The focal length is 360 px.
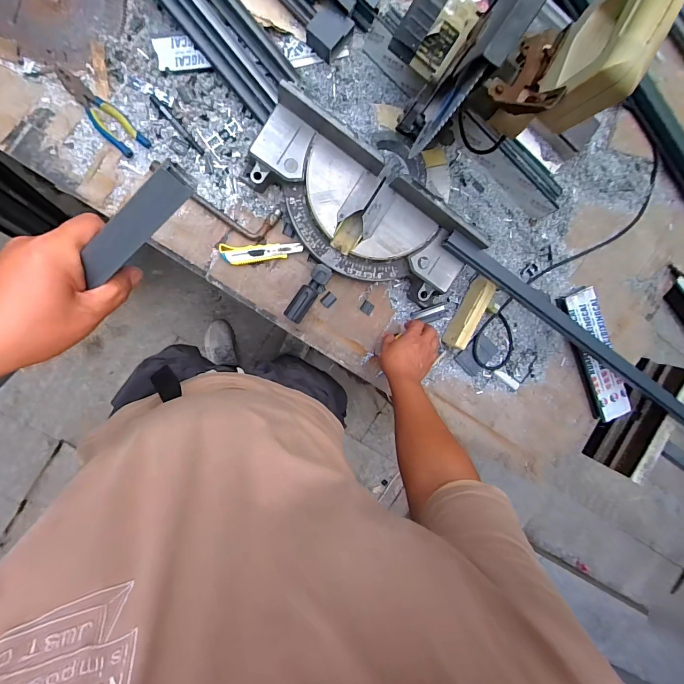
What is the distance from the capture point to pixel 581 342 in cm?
83.2

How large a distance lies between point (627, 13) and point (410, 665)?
1.781 ft

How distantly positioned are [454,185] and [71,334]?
0.764 m

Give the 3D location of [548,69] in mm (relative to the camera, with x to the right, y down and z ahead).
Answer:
(247, -327, 435)

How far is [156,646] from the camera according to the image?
0.185 meters

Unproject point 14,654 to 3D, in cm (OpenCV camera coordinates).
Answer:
(-16.0, 15.2, 17.7)

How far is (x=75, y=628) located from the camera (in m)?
0.188

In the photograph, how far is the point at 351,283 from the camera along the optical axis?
78.9cm

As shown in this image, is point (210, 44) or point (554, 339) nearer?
point (210, 44)

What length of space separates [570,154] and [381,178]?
17.46 inches

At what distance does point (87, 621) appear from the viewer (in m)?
0.192

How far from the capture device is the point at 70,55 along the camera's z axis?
2.149 ft

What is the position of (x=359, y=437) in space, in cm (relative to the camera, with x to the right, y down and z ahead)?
(7.8, 42.7, 164.3)

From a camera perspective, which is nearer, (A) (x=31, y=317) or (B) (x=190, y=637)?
(B) (x=190, y=637)

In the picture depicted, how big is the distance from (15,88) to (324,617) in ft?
3.137

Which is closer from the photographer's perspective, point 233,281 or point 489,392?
point 233,281

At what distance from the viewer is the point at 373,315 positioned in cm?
82.2

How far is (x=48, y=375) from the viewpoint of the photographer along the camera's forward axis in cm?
131.9

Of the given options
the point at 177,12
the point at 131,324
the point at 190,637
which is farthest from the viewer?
the point at 131,324

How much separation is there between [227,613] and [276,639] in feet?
0.105

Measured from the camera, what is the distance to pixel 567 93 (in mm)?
353

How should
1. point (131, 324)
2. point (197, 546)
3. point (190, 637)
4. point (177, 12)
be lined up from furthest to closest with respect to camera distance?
point (131, 324), point (177, 12), point (197, 546), point (190, 637)

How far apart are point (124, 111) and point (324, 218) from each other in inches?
17.11
